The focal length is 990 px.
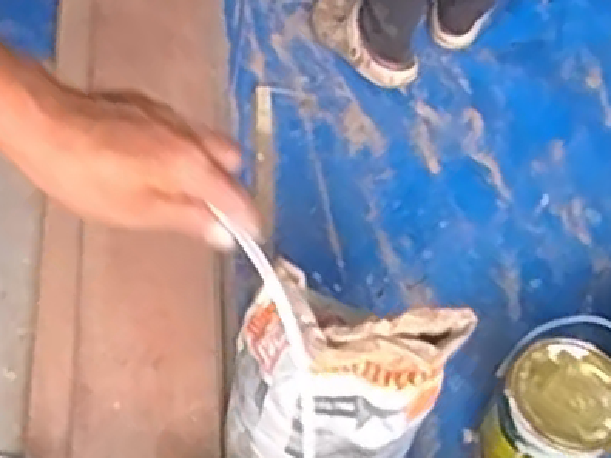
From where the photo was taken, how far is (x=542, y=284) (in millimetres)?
1740

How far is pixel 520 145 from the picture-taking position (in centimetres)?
198.8

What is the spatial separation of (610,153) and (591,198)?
11.6 centimetres

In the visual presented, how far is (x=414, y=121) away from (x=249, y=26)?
1.443ft

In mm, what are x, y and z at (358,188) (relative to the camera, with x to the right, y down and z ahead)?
(100, -75, 1896)

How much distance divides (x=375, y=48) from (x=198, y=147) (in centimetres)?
146.0

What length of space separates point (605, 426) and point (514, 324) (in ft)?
1.181

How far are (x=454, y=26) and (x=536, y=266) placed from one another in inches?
23.78

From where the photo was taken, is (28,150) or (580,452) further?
(580,452)

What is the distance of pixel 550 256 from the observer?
5.926 feet

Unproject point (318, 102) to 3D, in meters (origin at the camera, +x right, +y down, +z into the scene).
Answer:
(0.025, -0.252, 2.001)

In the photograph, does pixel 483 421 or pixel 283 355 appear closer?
pixel 283 355

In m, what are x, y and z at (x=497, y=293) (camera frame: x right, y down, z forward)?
(0.329, 0.112, 1.719)

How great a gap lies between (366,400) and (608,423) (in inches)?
14.17

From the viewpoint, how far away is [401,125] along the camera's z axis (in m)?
1.998

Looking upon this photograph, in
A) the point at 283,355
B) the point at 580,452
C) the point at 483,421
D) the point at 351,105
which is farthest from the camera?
the point at 351,105

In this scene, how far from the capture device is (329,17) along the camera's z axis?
2.117 m

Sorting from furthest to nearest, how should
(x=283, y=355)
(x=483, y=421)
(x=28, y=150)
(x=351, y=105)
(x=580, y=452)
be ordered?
1. (x=351, y=105)
2. (x=483, y=421)
3. (x=580, y=452)
4. (x=283, y=355)
5. (x=28, y=150)

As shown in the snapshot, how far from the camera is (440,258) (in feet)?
5.853

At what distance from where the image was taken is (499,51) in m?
2.238

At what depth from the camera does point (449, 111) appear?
6.714ft

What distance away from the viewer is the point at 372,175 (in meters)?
1.912

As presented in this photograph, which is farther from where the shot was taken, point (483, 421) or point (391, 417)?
point (483, 421)
